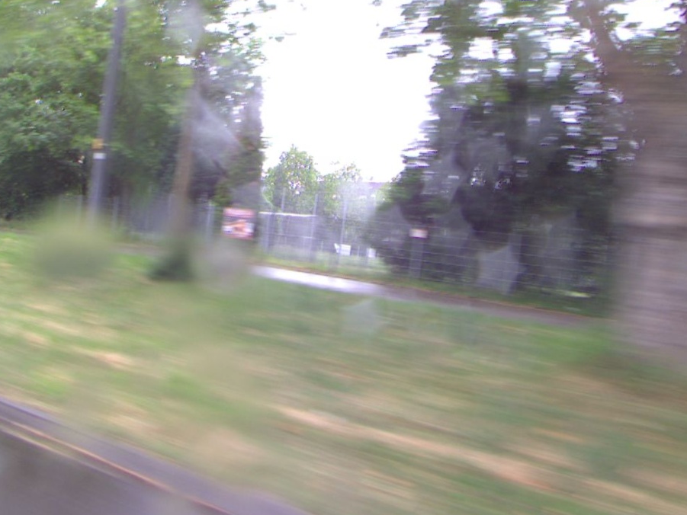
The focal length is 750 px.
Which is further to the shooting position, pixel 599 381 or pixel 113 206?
pixel 113 206

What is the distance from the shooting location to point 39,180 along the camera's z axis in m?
29.9

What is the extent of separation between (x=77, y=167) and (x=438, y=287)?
690 inches

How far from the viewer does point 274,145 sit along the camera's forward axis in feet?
86.0

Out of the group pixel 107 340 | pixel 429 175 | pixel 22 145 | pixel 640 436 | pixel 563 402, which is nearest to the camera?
pixel 640 436

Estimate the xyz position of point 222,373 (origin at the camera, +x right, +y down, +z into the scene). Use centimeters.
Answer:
(-112, 103, 689)

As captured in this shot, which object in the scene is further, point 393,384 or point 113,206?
point 113,206

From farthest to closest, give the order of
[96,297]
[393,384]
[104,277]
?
[104,277] → [96,297] → [393,384]

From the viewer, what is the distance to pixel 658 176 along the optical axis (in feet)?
20.3

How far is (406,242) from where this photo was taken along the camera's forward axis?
18.9 m

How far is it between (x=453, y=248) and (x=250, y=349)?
10844 millimetres

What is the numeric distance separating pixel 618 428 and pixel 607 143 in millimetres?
11528

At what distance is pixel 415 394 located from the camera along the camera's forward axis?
6428 millimetres

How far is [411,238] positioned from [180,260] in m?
8.36

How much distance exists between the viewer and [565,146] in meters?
17.8

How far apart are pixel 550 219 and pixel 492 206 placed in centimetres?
149

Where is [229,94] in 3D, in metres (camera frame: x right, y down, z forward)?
(-3.89, -5.32, 25.42)

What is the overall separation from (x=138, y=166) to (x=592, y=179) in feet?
49.3

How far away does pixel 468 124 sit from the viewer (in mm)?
17622

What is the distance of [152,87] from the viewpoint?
94.2 ft

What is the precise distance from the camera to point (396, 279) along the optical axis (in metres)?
18.6

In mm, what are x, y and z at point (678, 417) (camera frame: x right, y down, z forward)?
(2447, 1134, 5612)

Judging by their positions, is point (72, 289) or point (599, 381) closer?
point (599, 381)
